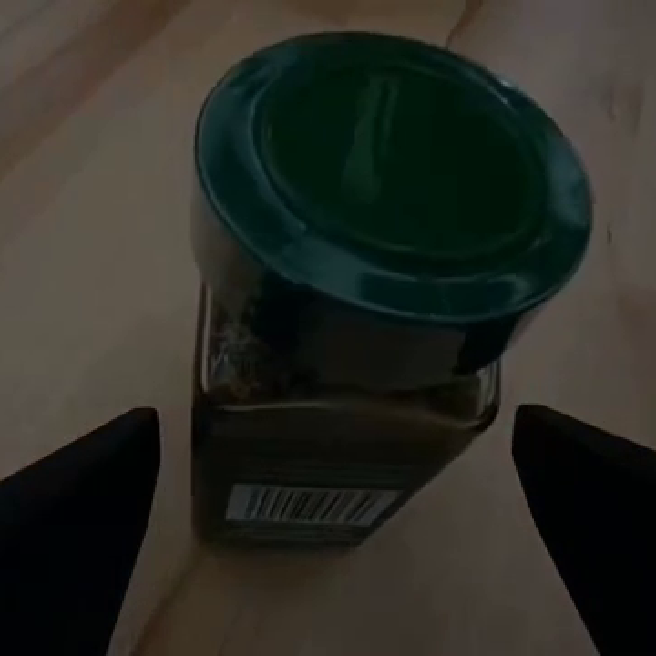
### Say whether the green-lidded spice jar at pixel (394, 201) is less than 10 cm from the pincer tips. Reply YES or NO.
YES

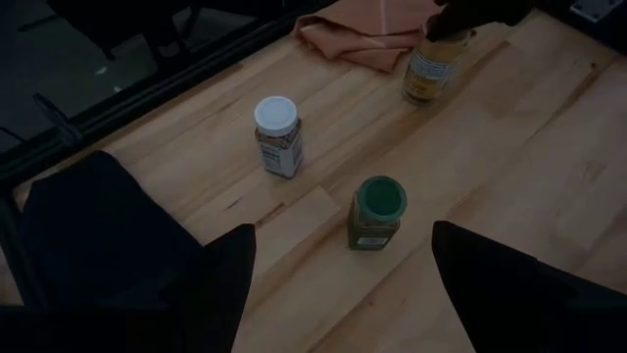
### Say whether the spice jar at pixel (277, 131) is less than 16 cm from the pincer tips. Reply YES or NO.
NO

